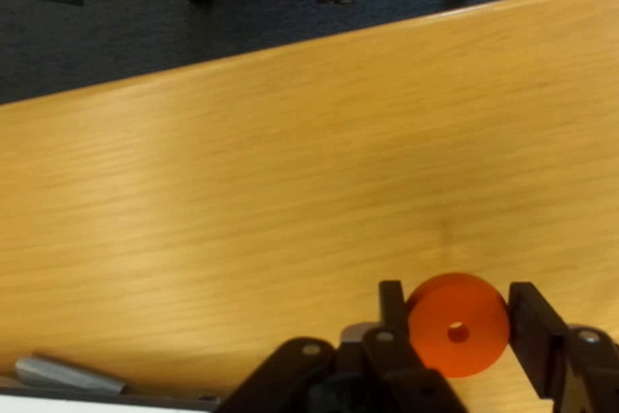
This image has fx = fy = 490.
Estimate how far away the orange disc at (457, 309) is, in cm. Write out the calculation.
Physical span ≈ 3.6 cm
Edges: (454, 272), (463, 377)
Apparent span = sqrt((463 - 454)^2 + (377 - 272)^2) = 105 px
Distance from the camera = focal length * physical span / apparent span = 490 * 3.6 / 105 = 16.8 cm
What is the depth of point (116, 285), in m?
0.216
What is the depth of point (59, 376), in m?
0.225
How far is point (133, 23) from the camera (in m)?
1.172
